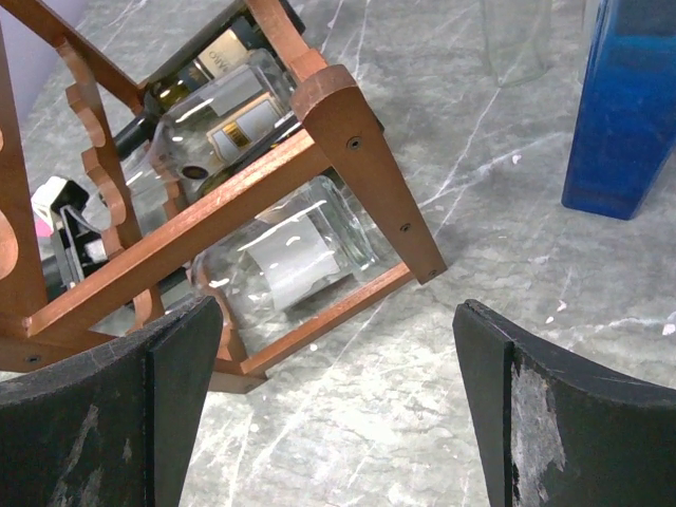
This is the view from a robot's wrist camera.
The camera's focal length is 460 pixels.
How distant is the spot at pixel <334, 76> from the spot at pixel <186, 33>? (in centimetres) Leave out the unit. 59.3
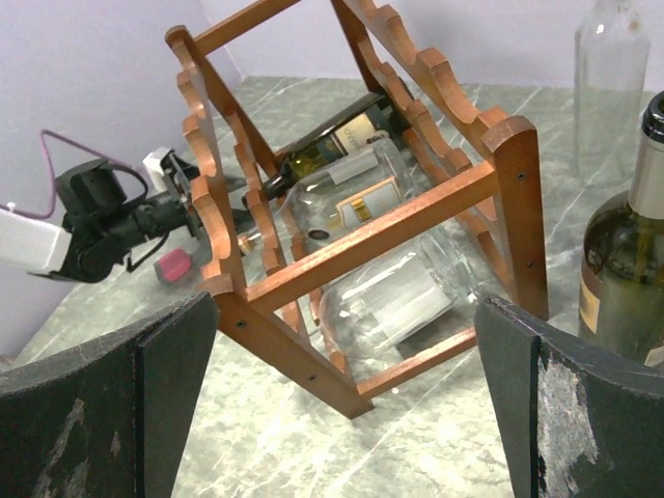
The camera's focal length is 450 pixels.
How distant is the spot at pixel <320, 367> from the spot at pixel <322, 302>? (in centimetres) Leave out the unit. 13.4
